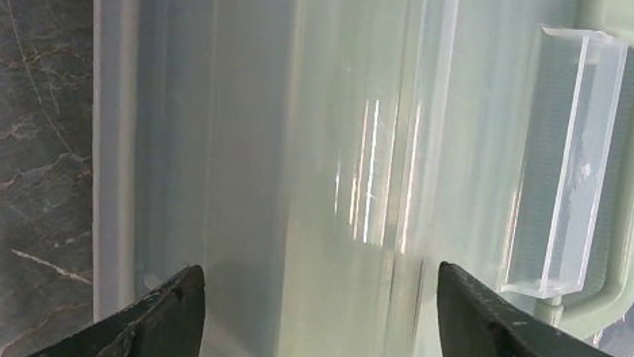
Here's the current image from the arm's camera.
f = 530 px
(1) How much do the fingers need to go left or right to get in line with the green carry handle? Reply in plain English.
Solution: It comes to 9.8 centimeters right.
(2) What forward advance puts the fingertips level with the green carry handle? Reply in plain English.
Solution: Around 1.5 centimeters forward.
